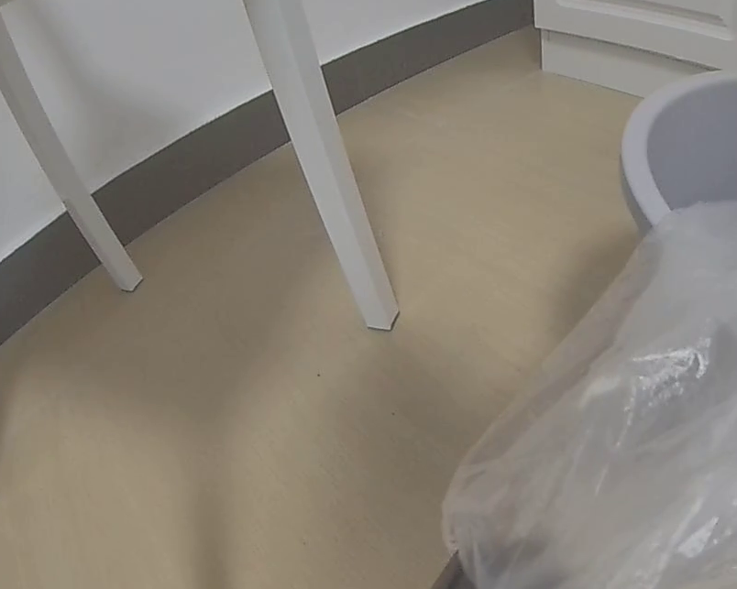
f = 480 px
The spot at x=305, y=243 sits 58.8 cm from the camera.
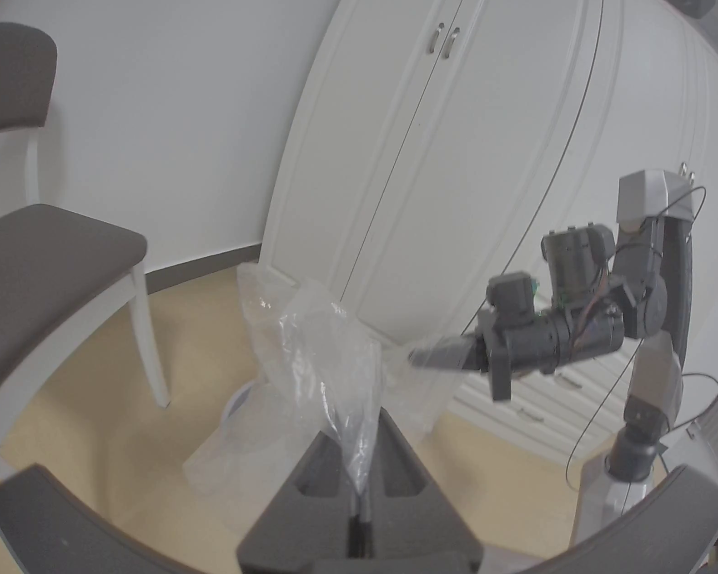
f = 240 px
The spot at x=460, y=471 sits 56.9 cm from the camera.
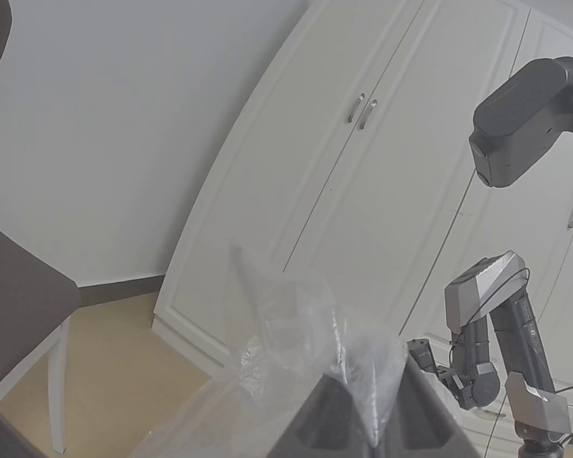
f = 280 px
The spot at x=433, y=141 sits 72.4 cm from the camera.
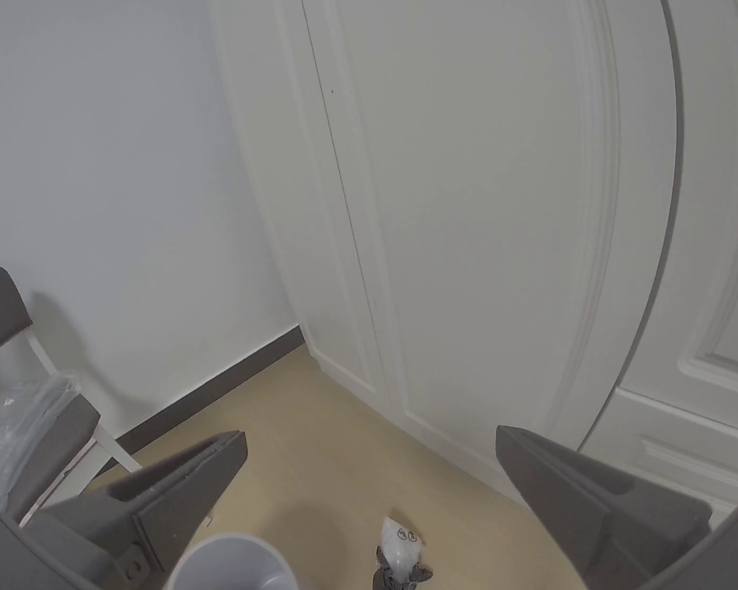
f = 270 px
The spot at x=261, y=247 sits 93.1 cm from the camera.
